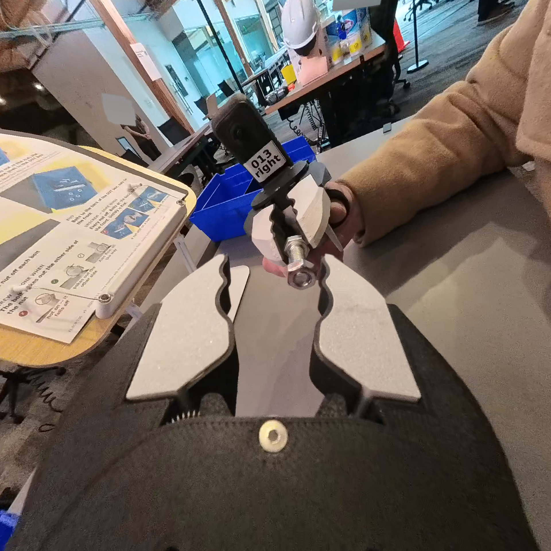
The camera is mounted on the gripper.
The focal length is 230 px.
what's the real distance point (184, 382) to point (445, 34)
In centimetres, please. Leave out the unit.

543.5

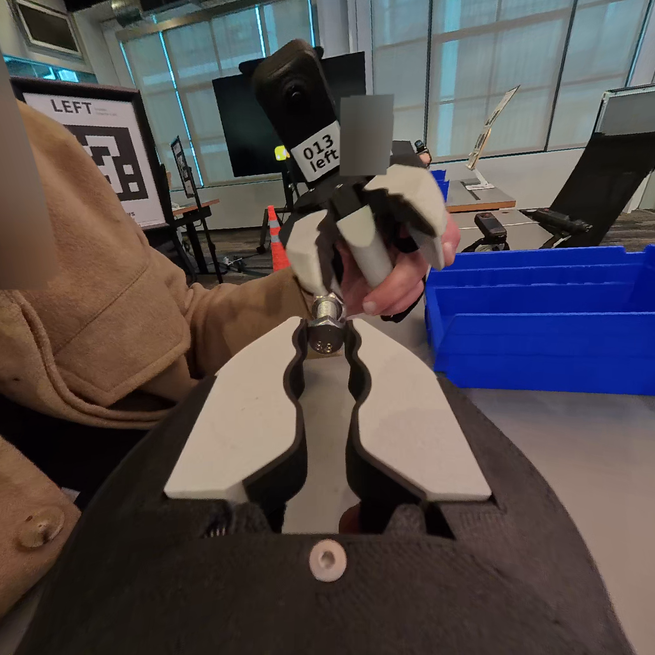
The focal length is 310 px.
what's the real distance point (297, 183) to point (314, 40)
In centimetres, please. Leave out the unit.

187.8

